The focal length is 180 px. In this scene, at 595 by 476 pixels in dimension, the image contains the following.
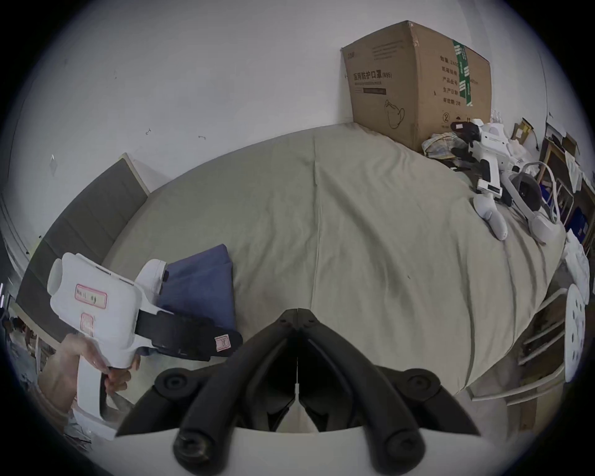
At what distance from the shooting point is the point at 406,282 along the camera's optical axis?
212mm

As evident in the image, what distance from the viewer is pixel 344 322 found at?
0.200m

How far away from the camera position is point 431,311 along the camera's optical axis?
6.87 inches

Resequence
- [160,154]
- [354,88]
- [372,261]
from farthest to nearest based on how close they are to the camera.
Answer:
[160,154], [354,88], [372,261]

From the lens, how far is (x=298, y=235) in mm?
319

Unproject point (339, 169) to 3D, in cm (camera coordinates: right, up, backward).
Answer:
(11.9, 19.6, -46.5)

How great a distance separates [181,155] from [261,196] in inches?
35.35

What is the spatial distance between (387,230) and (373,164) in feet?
0.892

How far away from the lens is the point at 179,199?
621mm

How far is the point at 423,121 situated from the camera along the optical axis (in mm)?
417

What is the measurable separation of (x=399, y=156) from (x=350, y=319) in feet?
1.714

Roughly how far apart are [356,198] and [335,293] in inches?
8.60

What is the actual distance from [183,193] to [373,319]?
2.664 feet

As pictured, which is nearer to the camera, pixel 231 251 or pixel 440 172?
pixel 231 251

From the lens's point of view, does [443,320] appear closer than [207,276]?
Yes

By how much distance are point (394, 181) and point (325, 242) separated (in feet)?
0.837

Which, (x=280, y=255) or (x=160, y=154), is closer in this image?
(x=280, y=255)

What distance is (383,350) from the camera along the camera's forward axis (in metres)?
0.164

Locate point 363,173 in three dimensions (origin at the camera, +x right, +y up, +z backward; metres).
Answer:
(0.177, 0.173, -0.426)

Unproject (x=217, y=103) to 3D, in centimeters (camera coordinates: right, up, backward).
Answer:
(-44.8, 76.1, -73.2)

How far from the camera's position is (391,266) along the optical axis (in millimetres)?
234

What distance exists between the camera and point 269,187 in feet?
1.550

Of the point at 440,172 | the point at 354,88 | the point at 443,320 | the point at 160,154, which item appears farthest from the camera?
the point at 160,154
